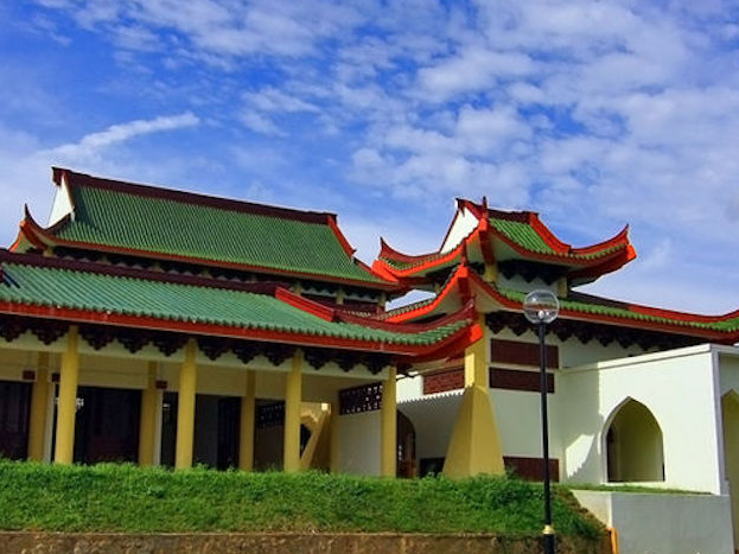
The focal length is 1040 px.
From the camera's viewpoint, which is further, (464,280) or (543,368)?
(464,280)

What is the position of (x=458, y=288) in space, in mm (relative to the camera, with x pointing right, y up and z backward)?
(2059, -283, -24156)

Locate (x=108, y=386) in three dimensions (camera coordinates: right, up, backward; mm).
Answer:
(-5555, -2325, -21945)

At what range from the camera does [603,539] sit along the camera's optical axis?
18444mm

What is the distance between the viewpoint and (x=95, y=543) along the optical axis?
1430 cm

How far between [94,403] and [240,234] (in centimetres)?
959

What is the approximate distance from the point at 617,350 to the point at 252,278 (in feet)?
33.3

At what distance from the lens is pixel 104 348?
19.3 metres

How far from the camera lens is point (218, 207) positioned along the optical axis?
31720mm

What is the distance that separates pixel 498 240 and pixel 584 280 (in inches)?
164

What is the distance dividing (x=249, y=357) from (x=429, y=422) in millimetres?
7350

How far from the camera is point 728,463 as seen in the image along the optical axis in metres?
22.3

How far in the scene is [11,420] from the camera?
2179cm

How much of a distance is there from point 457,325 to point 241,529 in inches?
314

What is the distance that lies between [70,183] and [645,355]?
16.2 metres

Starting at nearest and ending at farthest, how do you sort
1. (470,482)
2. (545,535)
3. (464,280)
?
(545,535) → (470,482) → (464,280)

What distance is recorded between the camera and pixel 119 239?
27861 millimetres

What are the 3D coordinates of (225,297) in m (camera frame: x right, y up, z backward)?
(-3.13, -0.44, -22.57)

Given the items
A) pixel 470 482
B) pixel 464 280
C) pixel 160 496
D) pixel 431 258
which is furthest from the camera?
pixel 431 258

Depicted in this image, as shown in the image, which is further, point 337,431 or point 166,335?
point 337,431

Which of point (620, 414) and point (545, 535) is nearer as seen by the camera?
point (545, 535)

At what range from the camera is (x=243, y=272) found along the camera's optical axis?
95.2 ft

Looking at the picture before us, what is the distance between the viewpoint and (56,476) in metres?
15.8
